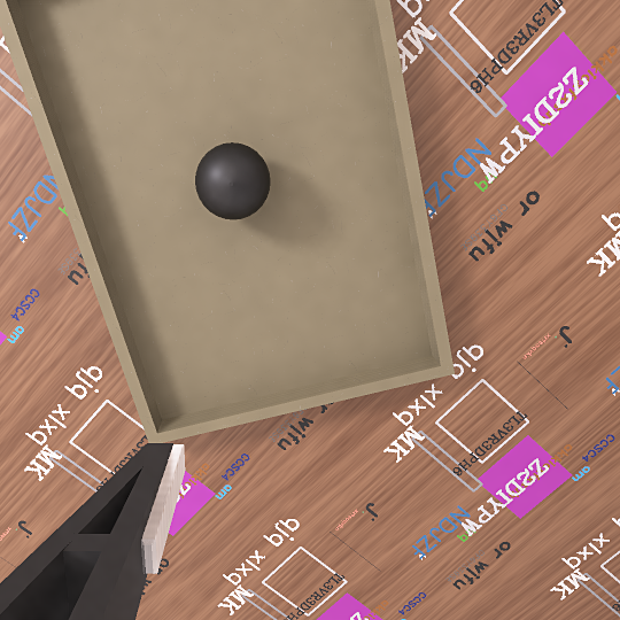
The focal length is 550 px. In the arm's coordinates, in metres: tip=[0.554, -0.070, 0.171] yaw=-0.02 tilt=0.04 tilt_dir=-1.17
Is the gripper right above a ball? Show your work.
Ball: pixel (232, 180)
Where the gripper would land: (303, 233)
Offset right in the image ≈ -0.042 m
Offset up in the image ≈ 0.034 m
Image right, in the arm's axes = (cos(yaw), sin(yaw)) = (cos(-0.02), sin(-0.02)) = (1.000, -0.020)
Image up, in the arm's axes = (-sin(yaw), cos(yaw)) = (0.020, 1.000)
Move = offset right × image right + offset up × image up = -0.042 × (1.000, -0.020) + 0.034 × (0.020, 1.000) = (-0.041, 0.035) m
Goal = tip + move = (0.554, -0.070) + (-0.041, 0.035) = (0.513, -0.035) m
Distance to move = √((-0.041)² + 0.035²) = 0.054 m
Lined up (within 0.02 m)? 0.054 ≥ 0.02, so no
